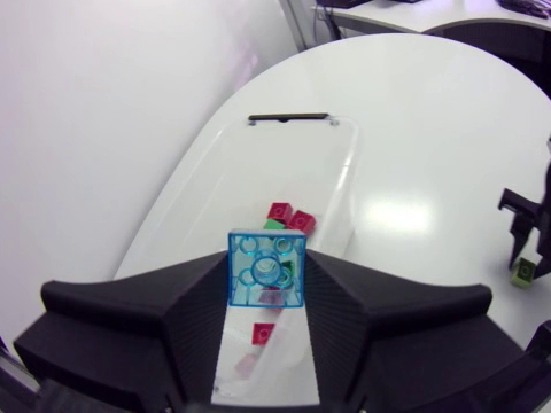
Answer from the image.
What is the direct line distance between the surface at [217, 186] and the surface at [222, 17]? About 73.9 centimetres.
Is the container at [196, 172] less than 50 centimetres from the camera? Yes.
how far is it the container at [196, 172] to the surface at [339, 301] About 27.5 centimetres.
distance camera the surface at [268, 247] About 10.6 centimetres.
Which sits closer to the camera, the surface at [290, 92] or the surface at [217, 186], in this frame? The surface at [217, 186].
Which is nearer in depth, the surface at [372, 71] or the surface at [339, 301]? The surface at [339, 301].
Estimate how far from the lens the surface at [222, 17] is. About 71.2 centimetres.
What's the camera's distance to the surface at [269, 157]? About 35.8 centimetres.
